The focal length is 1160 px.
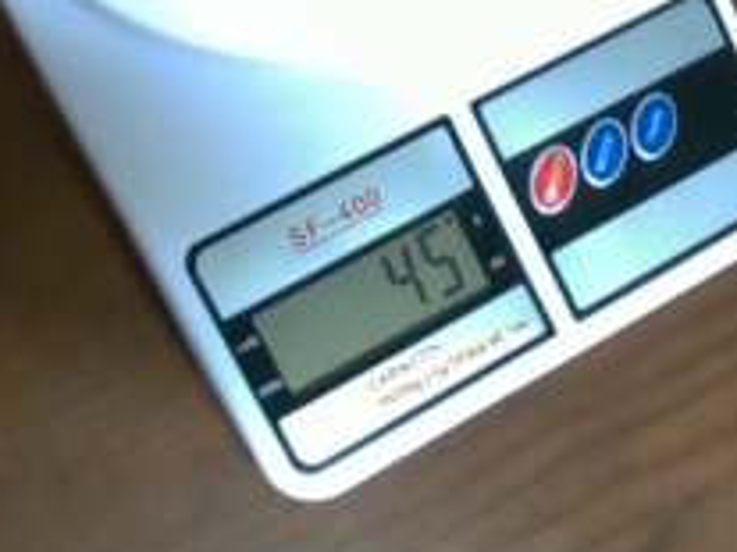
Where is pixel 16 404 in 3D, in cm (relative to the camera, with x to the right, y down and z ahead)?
(-7.7, 2.8, 25.3)

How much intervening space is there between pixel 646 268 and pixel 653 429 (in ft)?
0.133

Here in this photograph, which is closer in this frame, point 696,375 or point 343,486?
point 343,486

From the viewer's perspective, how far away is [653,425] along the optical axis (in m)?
0.281

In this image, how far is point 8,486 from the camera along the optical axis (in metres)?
0.249

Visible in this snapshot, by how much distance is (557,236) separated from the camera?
0.265 metres

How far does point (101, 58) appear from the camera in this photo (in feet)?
0.808

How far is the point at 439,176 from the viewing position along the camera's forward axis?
0.259 m

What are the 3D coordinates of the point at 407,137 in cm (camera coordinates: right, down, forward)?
(0.9, -3.0, 25.8)

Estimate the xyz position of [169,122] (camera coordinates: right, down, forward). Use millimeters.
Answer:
(-42, -32, 247)

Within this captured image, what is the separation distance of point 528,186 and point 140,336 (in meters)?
0.094

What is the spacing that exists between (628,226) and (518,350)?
0.131 feet

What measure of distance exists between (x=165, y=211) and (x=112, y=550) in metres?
0.075

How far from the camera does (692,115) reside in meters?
0.276

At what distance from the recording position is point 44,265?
260mm

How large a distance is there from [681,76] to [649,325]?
0.196 feet

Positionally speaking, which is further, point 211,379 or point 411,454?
point 411,454

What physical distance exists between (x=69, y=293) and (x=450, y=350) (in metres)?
0.086

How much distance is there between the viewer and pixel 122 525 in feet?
0.827

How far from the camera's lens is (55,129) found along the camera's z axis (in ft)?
0.873
